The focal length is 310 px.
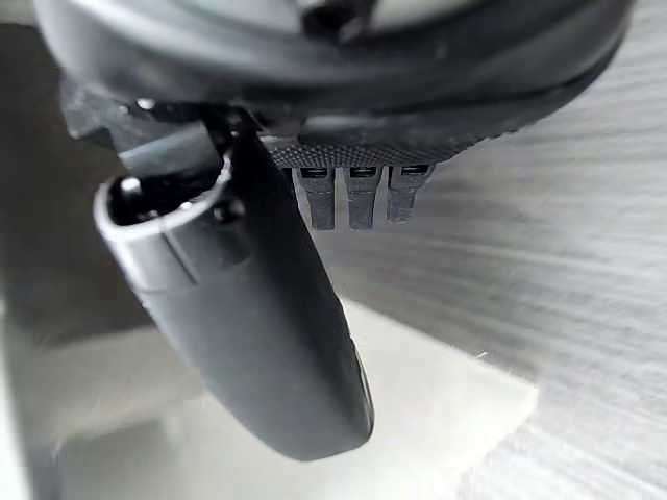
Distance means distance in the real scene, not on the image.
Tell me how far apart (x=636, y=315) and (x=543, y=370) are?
7.05 inches

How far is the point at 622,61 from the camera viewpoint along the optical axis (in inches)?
18.72

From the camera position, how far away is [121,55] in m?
0.041

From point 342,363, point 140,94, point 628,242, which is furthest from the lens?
point 628,242

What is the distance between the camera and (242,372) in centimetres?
6.1

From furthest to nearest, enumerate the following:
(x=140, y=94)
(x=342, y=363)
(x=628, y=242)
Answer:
1. (x=628, y=242)
2. (x=342, y=363)
3. (x=140, y=94)

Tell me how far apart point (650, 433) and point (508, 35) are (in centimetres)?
70.5

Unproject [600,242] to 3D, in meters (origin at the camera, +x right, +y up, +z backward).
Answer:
(0.428, 0.021, -0.514)

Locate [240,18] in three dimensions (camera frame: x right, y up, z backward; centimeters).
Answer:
(-1.2, 2.9, -3.8)

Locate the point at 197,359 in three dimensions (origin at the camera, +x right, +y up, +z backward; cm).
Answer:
(-2.7, -2.0, -6.0)

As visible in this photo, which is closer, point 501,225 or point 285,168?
point 285,168

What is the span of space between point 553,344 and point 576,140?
359 millimetres

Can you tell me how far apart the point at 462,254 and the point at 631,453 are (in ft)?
1.401

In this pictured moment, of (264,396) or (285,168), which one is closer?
(264,396)

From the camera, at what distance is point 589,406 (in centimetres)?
53.8

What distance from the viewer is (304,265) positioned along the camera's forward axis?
6.1cm

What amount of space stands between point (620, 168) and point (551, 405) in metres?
0.429

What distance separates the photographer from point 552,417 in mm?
582

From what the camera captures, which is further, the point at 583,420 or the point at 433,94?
the point at 583,420

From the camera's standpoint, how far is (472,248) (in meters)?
0.672

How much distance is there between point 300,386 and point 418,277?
2.430ft

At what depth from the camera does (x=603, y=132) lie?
501 millimetres

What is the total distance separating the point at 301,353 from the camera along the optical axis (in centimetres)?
6.2
